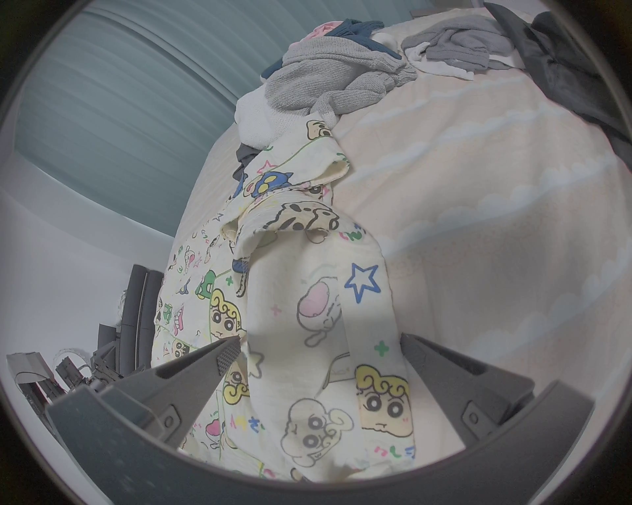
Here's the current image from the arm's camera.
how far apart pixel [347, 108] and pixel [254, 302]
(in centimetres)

About 24.5 centimetres.

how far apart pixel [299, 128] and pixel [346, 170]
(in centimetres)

About 7.7 centimetres.

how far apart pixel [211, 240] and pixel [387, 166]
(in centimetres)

About 29.1 centimetres.

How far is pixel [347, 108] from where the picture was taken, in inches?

About 7.0 inches.

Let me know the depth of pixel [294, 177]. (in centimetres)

About 14.2 centimetres.

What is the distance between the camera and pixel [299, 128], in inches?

About 6.2 inches.

